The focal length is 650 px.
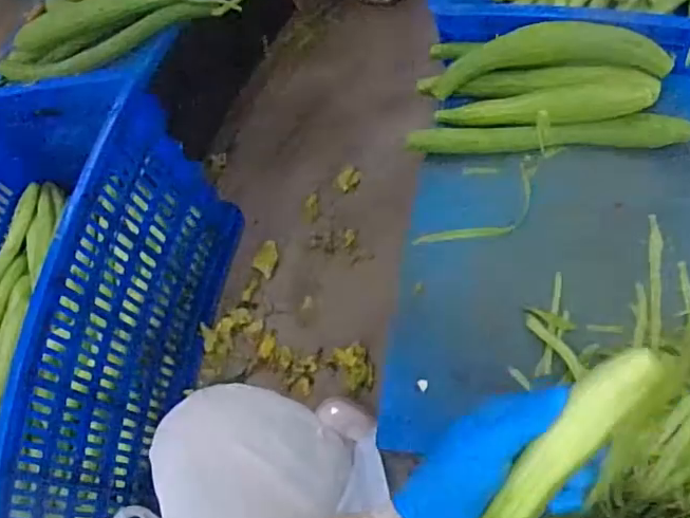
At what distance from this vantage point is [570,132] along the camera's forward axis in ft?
2.076

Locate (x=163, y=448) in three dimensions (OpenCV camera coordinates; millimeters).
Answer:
(-147, 132, 478)

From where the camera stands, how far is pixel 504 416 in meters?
0.390

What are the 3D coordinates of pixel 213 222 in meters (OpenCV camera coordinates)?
(-0.227, -0.069, 1.092)

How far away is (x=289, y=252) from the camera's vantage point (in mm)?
1085

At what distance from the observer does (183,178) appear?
1.013 metres

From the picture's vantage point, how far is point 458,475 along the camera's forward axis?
381 mm

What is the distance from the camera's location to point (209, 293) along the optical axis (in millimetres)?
1079

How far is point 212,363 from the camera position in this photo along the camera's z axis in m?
1.042

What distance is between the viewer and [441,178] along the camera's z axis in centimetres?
66.9

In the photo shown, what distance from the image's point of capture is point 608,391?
35.9cm
